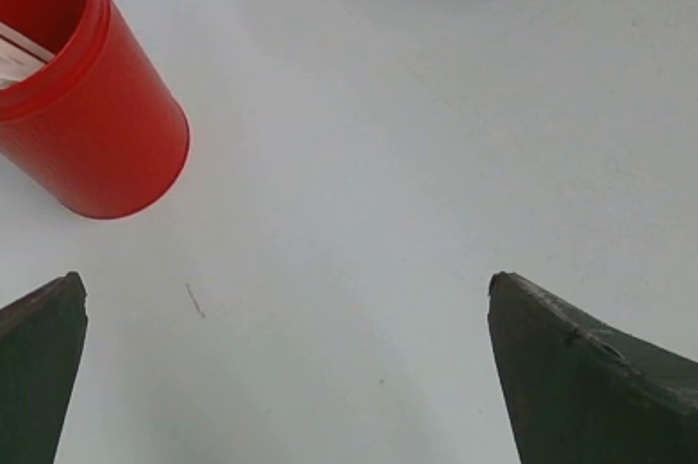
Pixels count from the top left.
The red cup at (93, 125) sits 37.9cm from the camera.
Measured against the claw, the red cup lies left.
